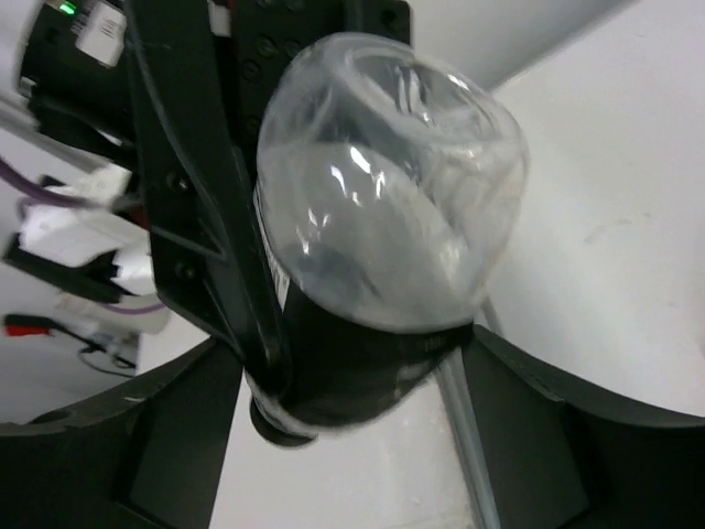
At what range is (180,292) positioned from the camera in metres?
0.135

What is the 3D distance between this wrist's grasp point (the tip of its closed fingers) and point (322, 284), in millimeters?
38

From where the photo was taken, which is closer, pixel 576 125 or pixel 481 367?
pixel 481 367

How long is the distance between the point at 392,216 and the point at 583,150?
45.2cm

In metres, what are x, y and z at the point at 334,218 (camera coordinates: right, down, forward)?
(-0.006, -0.013, 0.115)

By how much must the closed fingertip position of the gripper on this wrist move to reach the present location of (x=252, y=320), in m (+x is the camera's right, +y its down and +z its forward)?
(-0.027, -0.009, -0.030)

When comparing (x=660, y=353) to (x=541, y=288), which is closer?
(x=660, y=353)

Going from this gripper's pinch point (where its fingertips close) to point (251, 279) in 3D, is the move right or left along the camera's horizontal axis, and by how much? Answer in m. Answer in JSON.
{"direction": "left", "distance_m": 0.027}

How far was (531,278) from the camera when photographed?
0.457 meters

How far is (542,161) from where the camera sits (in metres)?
0.504

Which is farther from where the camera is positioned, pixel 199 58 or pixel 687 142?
pixel 687 142

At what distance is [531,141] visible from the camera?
20.62 inches

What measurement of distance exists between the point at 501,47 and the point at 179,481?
26.42 inches

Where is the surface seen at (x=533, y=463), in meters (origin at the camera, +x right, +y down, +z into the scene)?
(0.037, 0.041, 0.089)

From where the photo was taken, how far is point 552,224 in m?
0.466

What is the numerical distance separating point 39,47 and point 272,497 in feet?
1.723

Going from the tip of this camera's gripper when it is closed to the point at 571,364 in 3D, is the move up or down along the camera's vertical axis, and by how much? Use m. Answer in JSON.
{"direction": "down", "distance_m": 0.067}

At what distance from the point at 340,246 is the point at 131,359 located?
1.300m

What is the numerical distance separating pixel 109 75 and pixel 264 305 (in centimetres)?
14.3

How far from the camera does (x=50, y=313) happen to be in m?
1.067

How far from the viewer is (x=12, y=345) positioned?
3.635 ft

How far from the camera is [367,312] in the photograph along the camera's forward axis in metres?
0.114

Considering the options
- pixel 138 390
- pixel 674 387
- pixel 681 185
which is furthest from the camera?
pixel 681 185

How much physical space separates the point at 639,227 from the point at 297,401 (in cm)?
41.4

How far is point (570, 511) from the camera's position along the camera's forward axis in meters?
0.074

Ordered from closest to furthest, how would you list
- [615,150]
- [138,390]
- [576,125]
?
[138,390], [615,150], [576,125]

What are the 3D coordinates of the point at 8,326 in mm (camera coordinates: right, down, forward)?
(-853, 144, 1045)
